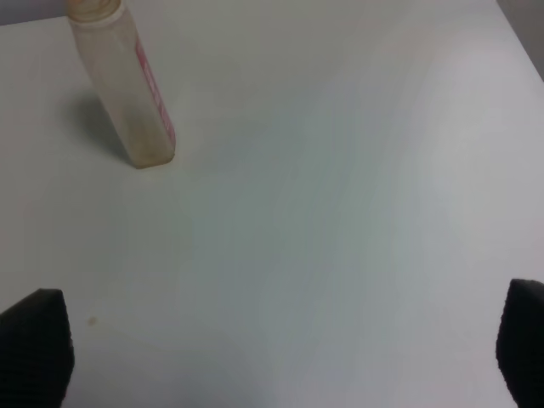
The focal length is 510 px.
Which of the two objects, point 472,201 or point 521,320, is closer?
point 521,320

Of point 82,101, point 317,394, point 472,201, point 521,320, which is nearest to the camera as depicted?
point 521,320

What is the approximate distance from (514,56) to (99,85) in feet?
1.23

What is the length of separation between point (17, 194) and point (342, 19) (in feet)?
1.17

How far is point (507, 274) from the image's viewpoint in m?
0.35

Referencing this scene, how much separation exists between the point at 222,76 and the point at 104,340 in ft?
0.90

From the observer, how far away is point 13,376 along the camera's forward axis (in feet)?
0.31

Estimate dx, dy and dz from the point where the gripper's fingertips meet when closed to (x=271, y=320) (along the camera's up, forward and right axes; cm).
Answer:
(-4.5, 22.3, -0.4)

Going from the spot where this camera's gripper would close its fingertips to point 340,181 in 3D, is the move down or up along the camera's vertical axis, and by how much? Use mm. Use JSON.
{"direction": "up", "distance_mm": 51}

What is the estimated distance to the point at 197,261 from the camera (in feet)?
1.23

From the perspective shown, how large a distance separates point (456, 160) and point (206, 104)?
22.5 centimetres

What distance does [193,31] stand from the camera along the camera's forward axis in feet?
1.80

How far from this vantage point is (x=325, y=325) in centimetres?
33.7

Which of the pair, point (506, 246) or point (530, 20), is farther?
point (530, 20)

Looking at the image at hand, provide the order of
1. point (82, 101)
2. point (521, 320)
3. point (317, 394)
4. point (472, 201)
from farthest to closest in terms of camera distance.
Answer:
1. point (82, 101)
2. point (472, 201)
3. point (317, 394)
4. point (521, 320)

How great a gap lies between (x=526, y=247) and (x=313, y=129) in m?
0.19

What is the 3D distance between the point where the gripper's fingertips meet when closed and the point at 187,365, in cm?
22.8

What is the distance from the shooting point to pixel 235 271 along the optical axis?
1.206ft

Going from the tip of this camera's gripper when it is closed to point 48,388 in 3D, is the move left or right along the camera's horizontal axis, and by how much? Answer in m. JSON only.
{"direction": "left", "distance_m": 0.051}

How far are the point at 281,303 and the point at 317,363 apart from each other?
47 millimetres

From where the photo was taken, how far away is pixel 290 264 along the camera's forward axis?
0.37 meters

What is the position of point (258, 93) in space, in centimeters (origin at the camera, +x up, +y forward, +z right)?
(10.7, 48.2, -1.1)

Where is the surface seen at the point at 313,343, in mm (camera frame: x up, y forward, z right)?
(-88, 331, 28)

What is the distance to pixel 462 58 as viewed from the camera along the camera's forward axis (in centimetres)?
48.8

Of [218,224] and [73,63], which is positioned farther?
[73,63]

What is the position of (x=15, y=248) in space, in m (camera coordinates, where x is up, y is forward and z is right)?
(-0.032, 0.394, -0.194)

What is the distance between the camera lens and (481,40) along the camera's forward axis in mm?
502
